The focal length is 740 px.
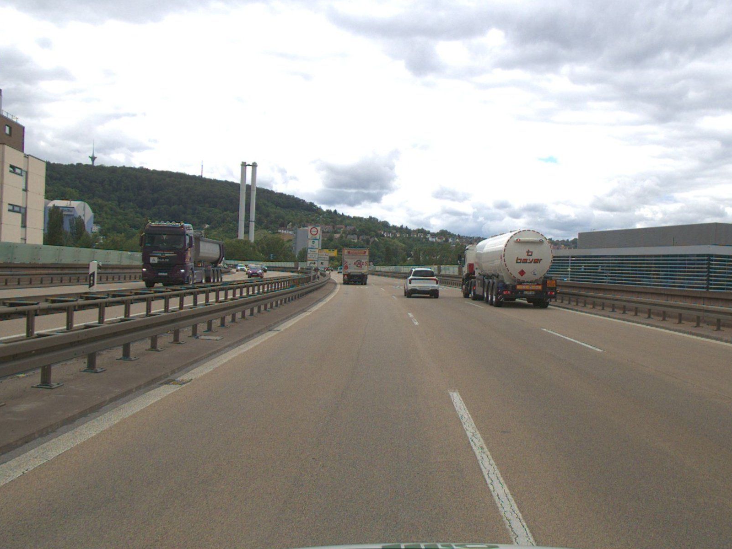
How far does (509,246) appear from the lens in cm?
3420

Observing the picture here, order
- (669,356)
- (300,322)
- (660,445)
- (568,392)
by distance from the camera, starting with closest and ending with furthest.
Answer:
(660,445) < (568,392) < (669,356) < (300,322)

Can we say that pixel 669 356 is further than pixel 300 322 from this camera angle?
No

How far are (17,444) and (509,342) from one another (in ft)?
38.5

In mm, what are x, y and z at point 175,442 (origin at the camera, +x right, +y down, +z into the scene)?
(-1686, 1414, 6643)

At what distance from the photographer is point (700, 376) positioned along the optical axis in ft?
37.1

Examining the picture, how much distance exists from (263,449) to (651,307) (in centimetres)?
2092

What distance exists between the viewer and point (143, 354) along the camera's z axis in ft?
40.0

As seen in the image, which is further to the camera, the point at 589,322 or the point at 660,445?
the point at 589,322

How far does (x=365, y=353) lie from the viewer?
45.5 ft

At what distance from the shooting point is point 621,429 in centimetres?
734

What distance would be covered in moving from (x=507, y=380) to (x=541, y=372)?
1.13m

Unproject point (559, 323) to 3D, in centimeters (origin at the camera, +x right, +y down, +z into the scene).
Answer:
(600, 146, 2268)

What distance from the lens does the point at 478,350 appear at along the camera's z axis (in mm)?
14679

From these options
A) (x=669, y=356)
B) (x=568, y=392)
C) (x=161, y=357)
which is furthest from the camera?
(x=669, y=356)

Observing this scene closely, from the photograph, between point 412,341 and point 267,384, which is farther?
point 412,341

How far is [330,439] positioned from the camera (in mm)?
6831

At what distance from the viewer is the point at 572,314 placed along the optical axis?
2797 centimetres

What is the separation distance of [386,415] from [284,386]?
2248 millimetres

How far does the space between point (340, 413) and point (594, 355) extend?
7718mm

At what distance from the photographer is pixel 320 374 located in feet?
35.7

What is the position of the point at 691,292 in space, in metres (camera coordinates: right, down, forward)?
(10.90, 0.56, 24.26)

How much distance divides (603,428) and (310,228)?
42.7 m
